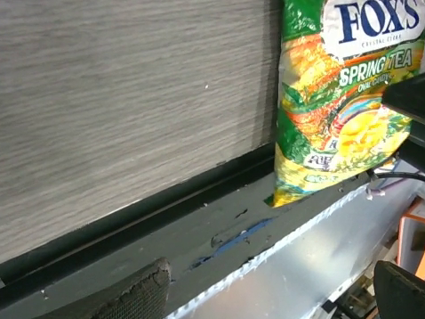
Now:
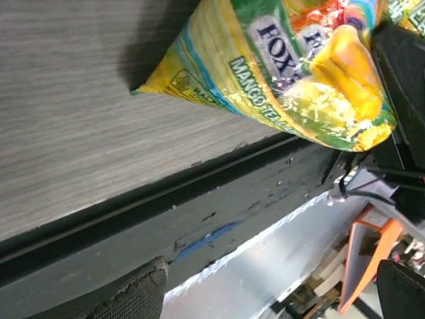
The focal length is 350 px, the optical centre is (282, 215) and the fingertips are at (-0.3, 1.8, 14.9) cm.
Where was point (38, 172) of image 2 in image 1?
[82, 177]
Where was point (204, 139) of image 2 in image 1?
[225, 140]
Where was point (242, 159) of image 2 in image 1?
[268, 159]
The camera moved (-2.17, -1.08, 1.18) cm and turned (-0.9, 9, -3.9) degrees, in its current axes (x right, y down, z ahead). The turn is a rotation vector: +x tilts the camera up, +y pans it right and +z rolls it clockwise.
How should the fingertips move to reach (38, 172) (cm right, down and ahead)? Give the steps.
In image 1: (82, 177)
Lens distortion: small
Without the rotation = (82, 177) rotated by (0.9, -9, 3.9) degrees = (4, 150)
Parallax in x = 4 − 38 = -34 px
Pixels from centre = 4 − 282 = -278 px
Depth = (focal length × move right − pixels from centre × move ahead) ÷ parallax = (350 × (-2.17) − (-278) × 1.18) ÷ (-34) = (-759.5 − (-328.04)) ÷ (-34) = -431.46 ÷ (-34) = 12.7 cm
Right of the camera ≈ -9.0 cm
Down from the camera ≈ -1.6 cm
From the fingertips = (right, down, depth) − fingertips = (-9.0, -1.6, 12.7) − (-0.3, 1.8, 14.9) = (-8.7, -3.4, -2.2) cm
Between the fingers? no
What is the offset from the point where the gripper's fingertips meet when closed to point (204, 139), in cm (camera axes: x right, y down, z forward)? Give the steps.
In image 1: (225, 140)
Lens distortion: small
Without the rotation = (225, 140) rotated by (0.9, -9, 3.9) degrees = (172, 125)
Parallax in x = 172 − 204 = -32 px
Pixels from centre = 172 − 282 = -110 px
Depth = (focal length × move right − pixels from centre × move ahead) ÷ parallax = (350 × (-2.17) − (-110) × 1.18) ÷ (-32) = (-759.5 − (-129.8)) ÷ (-32) = -629.7 ÷ (-32) = 19.7 cm
Right of the camera = (x − centre x) × depth ÷ focal length = (204 − 282) × 19.7 ÷ 350 = -4.4 cm
Down from the camera = (y − centre y) × depth ÷ focal length = (139 − 215) × 19.7 ÷ 350 = -4.3 cm
From the fingertips = (right, down, depth) − fingertips = (-4.4, -4.3, 19.7) − (-0.3, 1.8, 14.9) = (-4.1, -6.1, 4.8) cm
Between the fingers? no
